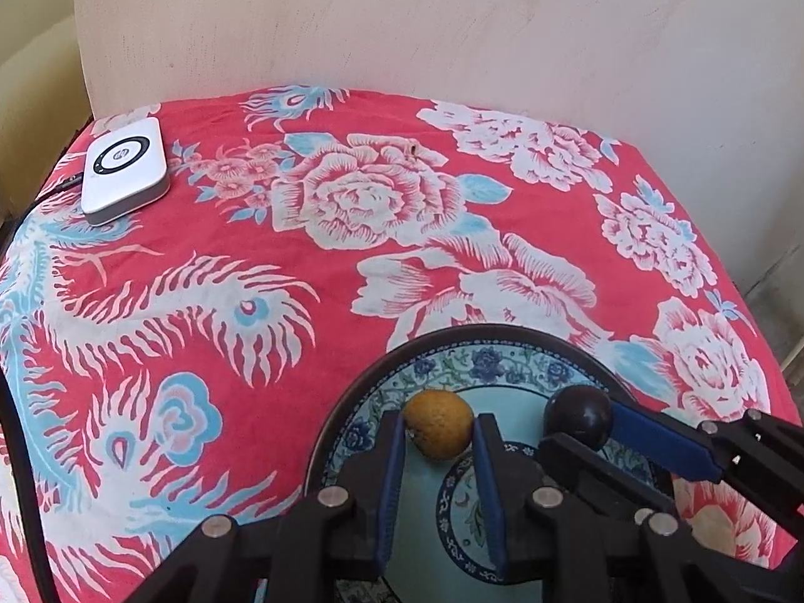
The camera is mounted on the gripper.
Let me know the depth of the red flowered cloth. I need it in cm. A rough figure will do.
About 13 centimetres from the camera.
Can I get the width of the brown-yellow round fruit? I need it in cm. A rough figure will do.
Somewhere near 2 centimetres.
